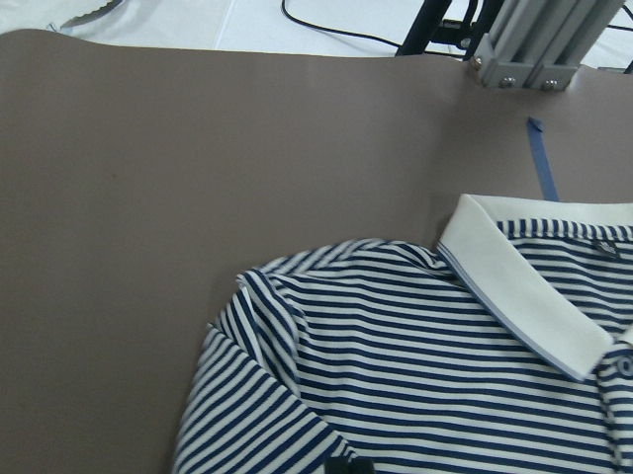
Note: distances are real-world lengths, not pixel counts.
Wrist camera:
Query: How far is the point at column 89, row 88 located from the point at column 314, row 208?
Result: About 17.6 centimetres
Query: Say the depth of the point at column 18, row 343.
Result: About 22.9 centimetres
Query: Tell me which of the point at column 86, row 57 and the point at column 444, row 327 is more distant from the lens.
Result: The point at column 86, row 57
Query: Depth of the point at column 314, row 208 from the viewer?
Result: About 28.2 centimetres
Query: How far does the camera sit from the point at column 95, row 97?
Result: About 30.7 centimetres
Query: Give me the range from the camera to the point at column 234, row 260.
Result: About 26.1 centimetres
